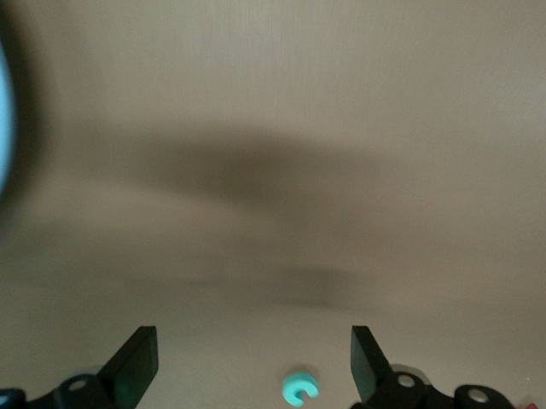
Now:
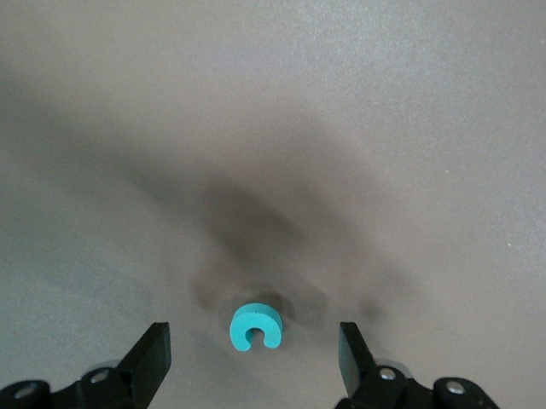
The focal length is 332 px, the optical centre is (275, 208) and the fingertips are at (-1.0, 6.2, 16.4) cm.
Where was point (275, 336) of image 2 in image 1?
[314, 392]
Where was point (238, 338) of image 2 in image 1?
[291, 398]
